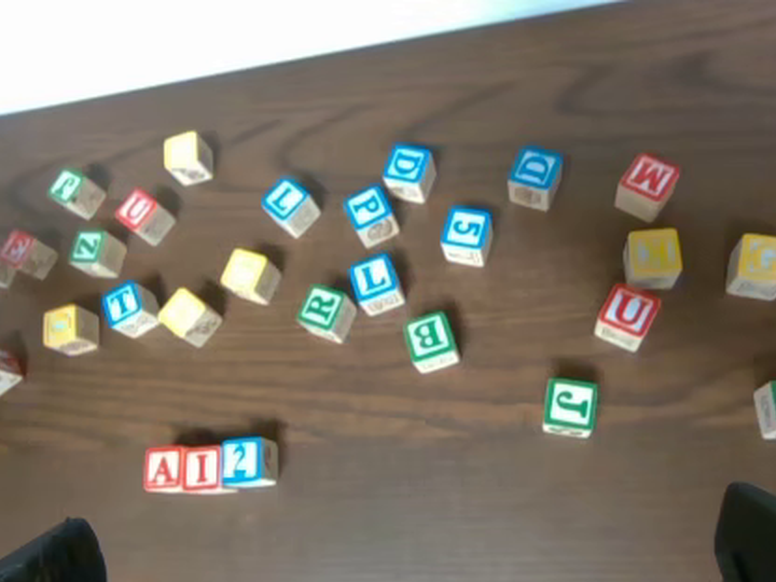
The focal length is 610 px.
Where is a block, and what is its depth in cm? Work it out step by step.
Pixel: (762, 254)
Edges: (757, 297), (765, 236)
Apparent size = √((765 - 757)² + (297 - 236)²) = 62 px
Actual size ≈ 3.9 cm
Depth = focal length × actual size / apparent size = 610 × 3.9 / 62 = 38.4 cm
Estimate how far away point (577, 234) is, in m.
0.442
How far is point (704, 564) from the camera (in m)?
0.359
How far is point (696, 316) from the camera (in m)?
0.405
